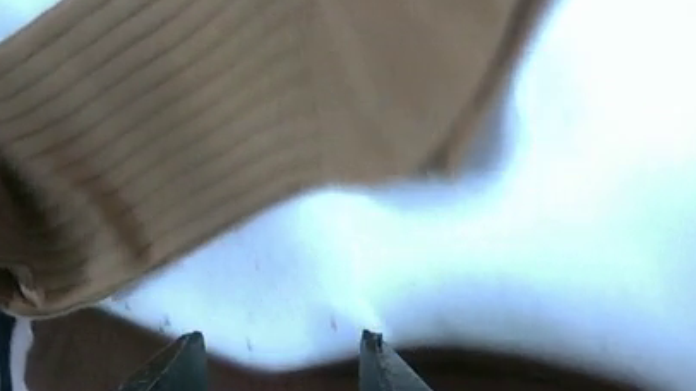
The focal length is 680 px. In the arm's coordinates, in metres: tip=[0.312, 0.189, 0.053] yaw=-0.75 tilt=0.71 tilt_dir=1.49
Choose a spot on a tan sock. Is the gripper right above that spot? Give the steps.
Tan sock: at (318, 23)
Spot straight below the gripper: (354, 293)
Offset right in the picture: about -0.007 m
Offset up in the picture: about 0.068 m
Picture right, in the arm's axes = (cos(yaw), sin(yaw)) = (cos(-0.75), sin(-0.75)) = (0.732, -0.682)
Picture up, in the arm's axes = (-sin(yaw), cos(yaw)) = (0.682, 0.732)
Move = offset right * picture right + offset up * picture up = -0.007 * (0.732, -0.682) + 0.068 * (0.682, 0.732) = (0.041, 0.055) m
Target = tip + move = (0.312, 0.189) + (0.041, 0.055) = (0.353, 0.244) m
Length of the move = sqrt(0.041^2 + 0.055^2) = 0.069 m
Lined up (within 0.02 m)? 0.069 >= 0.02, so no
